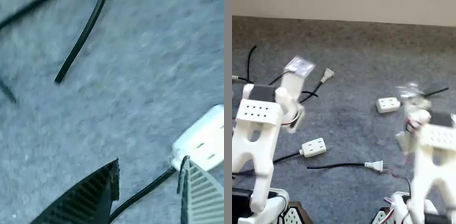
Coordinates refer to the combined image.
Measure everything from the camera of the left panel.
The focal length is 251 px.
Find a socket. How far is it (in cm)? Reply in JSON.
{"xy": [212, 137], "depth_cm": 17.5}
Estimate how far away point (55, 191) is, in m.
0.217
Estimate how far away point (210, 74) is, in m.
0.182
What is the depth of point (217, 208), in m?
0.092
